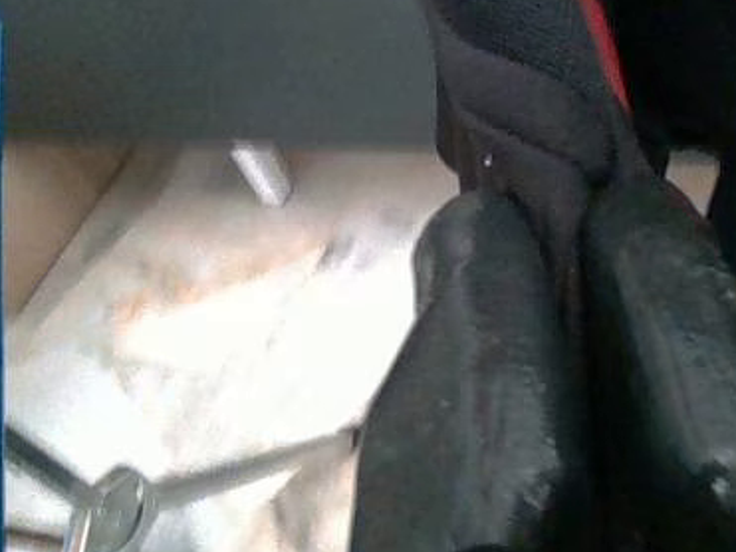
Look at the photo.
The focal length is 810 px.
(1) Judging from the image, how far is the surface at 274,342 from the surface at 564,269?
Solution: 0.997 m
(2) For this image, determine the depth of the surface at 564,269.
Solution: 0.077 m
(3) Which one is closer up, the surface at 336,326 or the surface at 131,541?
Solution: the surface at 131,541
